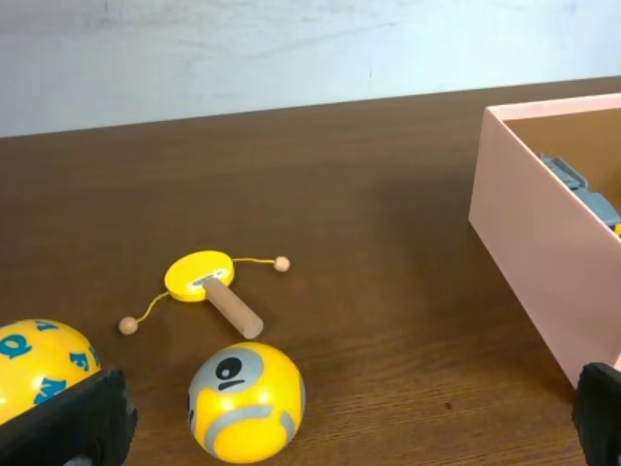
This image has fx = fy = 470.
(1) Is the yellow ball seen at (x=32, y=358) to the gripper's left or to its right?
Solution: left
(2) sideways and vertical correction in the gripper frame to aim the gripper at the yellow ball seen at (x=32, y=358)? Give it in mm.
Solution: left 157 mm, down 84 mm
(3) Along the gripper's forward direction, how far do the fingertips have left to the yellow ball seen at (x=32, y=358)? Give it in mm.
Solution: 101 mm
